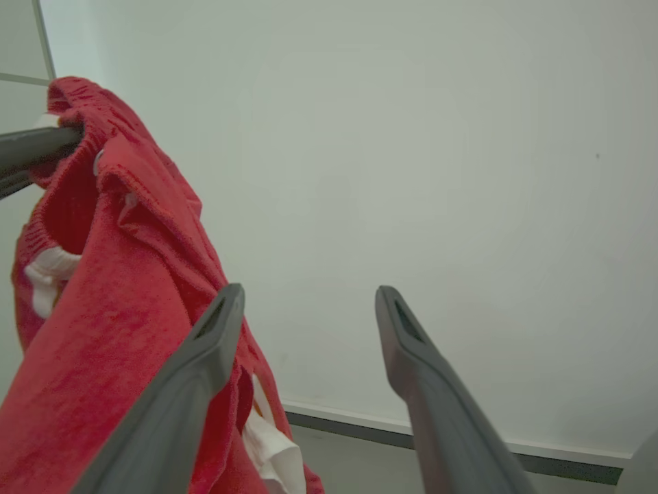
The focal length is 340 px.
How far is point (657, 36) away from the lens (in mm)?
445

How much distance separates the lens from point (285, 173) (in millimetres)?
700

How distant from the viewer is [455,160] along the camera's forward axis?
57.8cm

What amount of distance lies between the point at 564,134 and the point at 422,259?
286 millimetres

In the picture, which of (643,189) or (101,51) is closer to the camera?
(643,189)

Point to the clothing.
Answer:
(117, 330)

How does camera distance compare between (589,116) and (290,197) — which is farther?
(290,197)

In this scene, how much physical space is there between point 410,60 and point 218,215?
50.8 centimetres

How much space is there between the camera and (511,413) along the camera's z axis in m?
0.64

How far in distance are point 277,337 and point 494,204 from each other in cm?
55.7

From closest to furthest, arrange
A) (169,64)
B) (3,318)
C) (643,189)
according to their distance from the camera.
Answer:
1. (643,189)
2. (3,318)
3. (169,64)

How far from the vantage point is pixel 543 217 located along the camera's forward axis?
21.55 inches

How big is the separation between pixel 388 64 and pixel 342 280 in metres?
0.40

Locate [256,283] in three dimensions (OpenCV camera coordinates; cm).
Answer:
(-17.8, 8.7, 79.7)

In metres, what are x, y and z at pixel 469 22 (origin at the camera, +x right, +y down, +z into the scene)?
(0.210, -0.335, 0.525)

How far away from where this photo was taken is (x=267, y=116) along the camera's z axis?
687mm

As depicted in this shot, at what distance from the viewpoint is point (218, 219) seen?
0.80 meters

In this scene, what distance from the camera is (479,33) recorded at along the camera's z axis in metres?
0.52
